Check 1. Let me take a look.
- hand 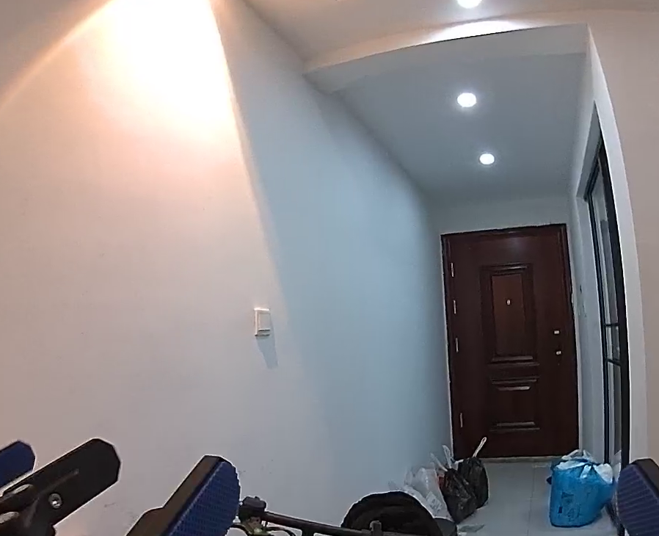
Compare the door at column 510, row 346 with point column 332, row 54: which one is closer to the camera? Point column 332, row 54
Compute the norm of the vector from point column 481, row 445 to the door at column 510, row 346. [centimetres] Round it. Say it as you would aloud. Ninety-six centimetres
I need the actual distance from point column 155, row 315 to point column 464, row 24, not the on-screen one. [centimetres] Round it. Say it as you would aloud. One hundred fifty-nine centimetres
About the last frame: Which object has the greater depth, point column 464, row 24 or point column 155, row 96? Point column 464, row 24
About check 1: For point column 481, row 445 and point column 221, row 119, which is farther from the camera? Point column 481, row 445
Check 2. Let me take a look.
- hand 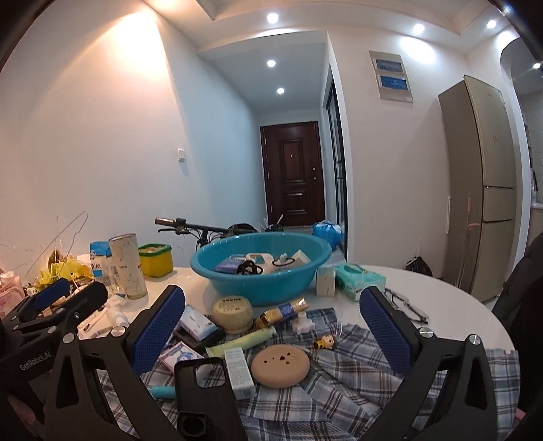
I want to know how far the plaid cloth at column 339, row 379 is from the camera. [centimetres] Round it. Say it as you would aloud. Twenty-one centimetres
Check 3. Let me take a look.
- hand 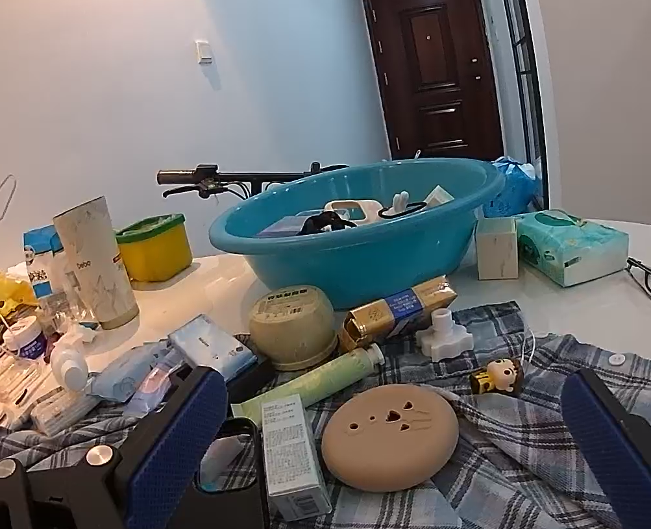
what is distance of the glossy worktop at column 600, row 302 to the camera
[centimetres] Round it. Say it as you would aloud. Twenty-nine centimetres
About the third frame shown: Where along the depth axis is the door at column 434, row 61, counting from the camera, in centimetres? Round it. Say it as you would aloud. Three hundred fifty-nine centimetres
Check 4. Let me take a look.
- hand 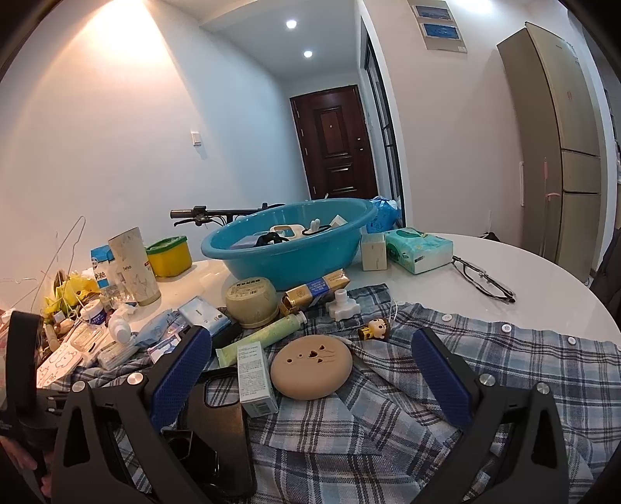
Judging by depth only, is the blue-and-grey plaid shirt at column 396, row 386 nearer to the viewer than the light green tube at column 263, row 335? Yes
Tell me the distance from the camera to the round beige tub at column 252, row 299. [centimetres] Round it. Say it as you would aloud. Twenty-nine centimetres
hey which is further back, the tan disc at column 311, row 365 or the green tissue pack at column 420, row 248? The green tissue pack
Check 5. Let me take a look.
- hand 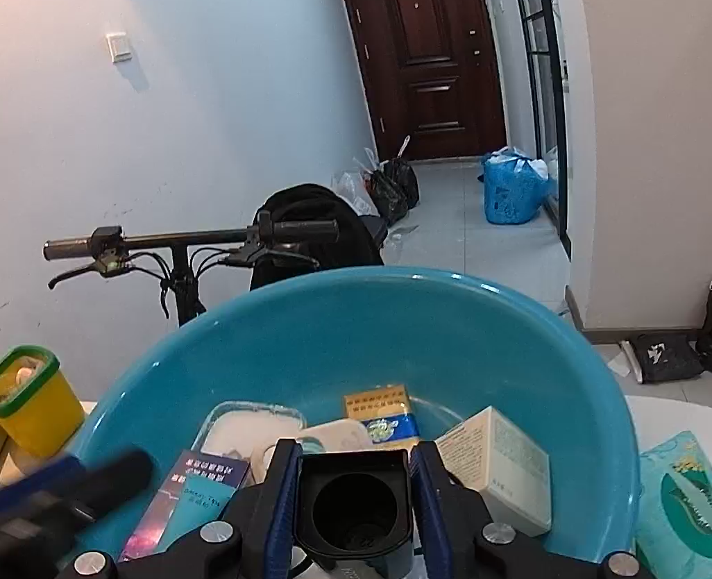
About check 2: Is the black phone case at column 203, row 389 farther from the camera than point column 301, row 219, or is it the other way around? Point column 301, row 219
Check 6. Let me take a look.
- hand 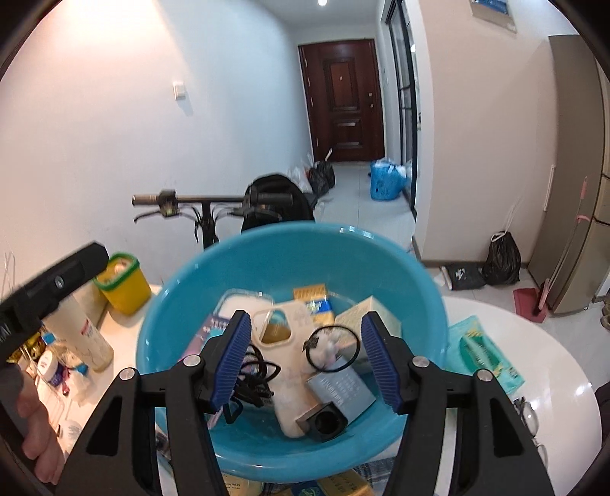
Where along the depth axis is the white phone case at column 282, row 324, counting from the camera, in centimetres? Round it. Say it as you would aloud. Twenty-five centimetres
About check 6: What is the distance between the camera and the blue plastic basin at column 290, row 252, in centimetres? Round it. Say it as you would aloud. Thirty-seven centimetres
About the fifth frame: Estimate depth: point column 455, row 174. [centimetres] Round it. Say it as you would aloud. Three hundred thirty-six centimetres
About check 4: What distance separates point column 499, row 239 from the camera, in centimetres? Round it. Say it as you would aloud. One hundred thirty-seven centimetres
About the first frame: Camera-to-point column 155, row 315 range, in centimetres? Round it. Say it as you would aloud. One hundred twelve centimetres
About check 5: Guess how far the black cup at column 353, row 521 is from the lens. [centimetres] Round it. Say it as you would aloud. Eleven centimetres
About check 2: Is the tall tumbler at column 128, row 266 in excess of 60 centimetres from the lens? No
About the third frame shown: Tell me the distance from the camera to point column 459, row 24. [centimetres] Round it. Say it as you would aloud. Three hundred thirty-three centimetres
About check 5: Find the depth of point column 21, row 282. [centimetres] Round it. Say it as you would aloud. Seventy-one centimetres
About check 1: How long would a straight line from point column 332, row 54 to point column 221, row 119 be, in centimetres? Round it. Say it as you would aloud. Seventy-six centimetres
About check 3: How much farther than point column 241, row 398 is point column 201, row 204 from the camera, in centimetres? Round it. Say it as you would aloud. One hundred seven centimetres
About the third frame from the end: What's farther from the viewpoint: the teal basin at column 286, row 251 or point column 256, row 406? The teal basin at column 286, row 251
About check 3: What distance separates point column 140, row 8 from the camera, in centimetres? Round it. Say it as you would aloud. One hundred two centimetres
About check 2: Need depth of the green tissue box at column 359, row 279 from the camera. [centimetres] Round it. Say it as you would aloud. Forty-one centimetres
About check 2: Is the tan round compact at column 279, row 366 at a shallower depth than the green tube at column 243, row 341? Yes
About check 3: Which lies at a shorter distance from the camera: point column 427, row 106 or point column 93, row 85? Point column 93, row 85
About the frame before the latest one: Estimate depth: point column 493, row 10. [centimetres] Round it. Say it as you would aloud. Two hundred eighty centimetres
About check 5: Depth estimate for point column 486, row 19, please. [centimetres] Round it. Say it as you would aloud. Three hundred two centimetres
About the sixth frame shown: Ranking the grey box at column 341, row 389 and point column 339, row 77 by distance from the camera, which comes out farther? Point column 339, row 77
